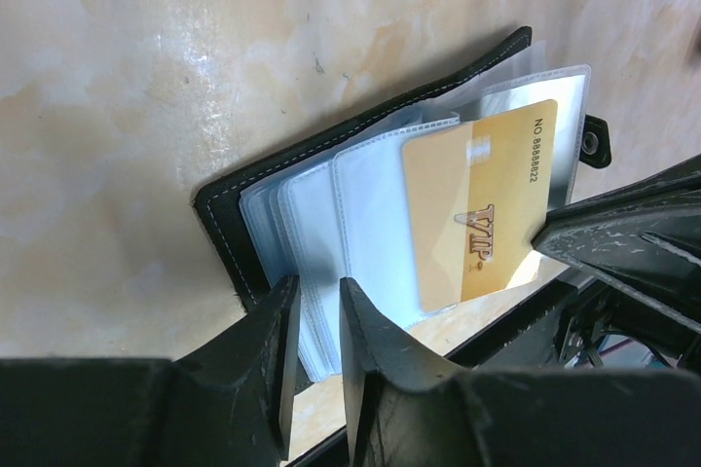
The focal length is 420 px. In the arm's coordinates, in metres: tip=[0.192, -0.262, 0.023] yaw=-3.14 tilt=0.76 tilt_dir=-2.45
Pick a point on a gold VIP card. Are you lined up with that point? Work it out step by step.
Gold VIP card: pixel (479, 164)
Spot straight below the gripper: (313, 286)
Gap right in the picture ≈ 0.056 m
Gap up in the picture ≈ 0.041 m
Picture right, in the arm's axes = (cos(yaw), sin(yaw)) = (cos(-3.14), sin(-3.14)) = (-1.000, -0.002)
Picture up, in the arm's axes = (-sin(yaw), cos(yaw)) = (0.002, -1.000)
Move = gap right × picture right + gap up × picture up = 0.056 × (-1.000, -0.002) + 0.041 × (0.002, -1.000) = (-0.056, -0.041) m
Target = tip + move = (0.192, -0.262) + (-0.056, -0.041) = (0.136, -0.303) m
Distance to move = √((-0.056)² + (-0.041)²) = 0.069 m
Lined up (within 0.02 m)? 0.069 ≥ 0.02, so no
